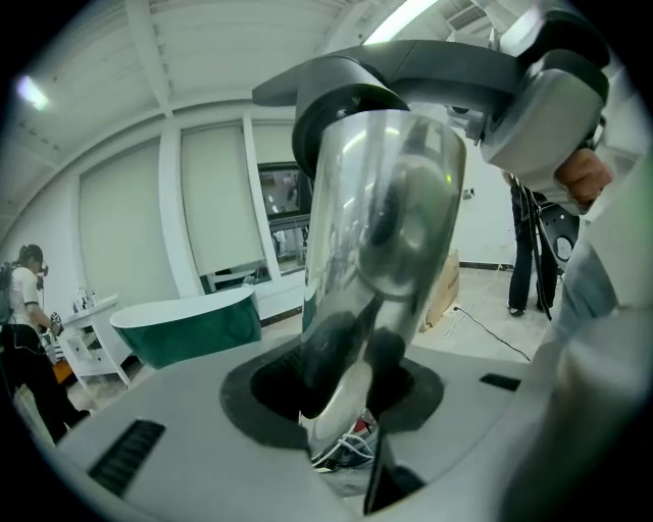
Question: How much farther off is point (253, 281) than point (445, 275) (m)? Digits only.
Answer: 0.70

Question: Which lies at a shorter distance from the camera: point (446, 331) or point (281, 290)?
Answer: point (446, 331)

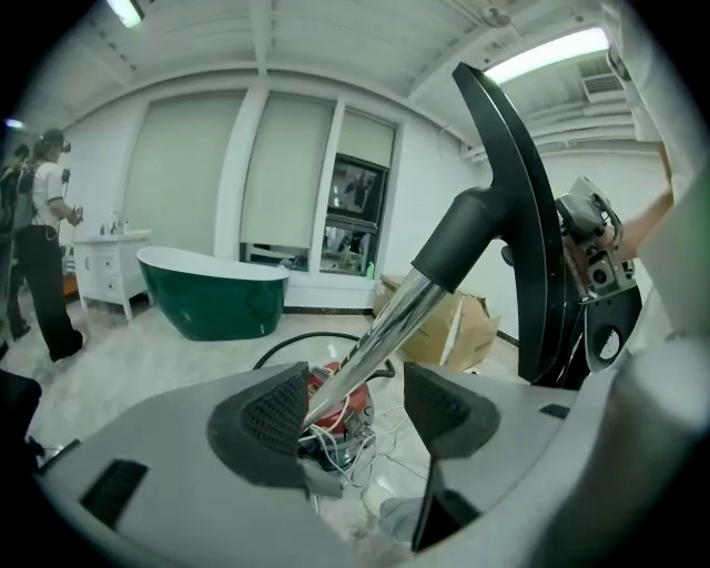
Question: Which lies at a shorter distance from the camera: the green bathtub at (211, 294) or point (352, 158)?
Answer: green bathtub at (211, 294)

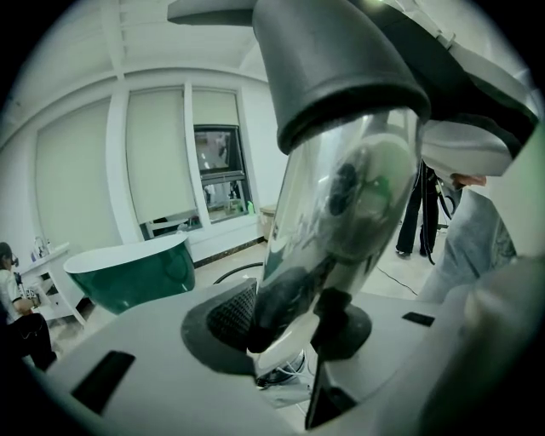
Question: Which lies at a shorter distance from the camera: point (192, 269) or point (169, 271)?
Answer: point (169, 271)

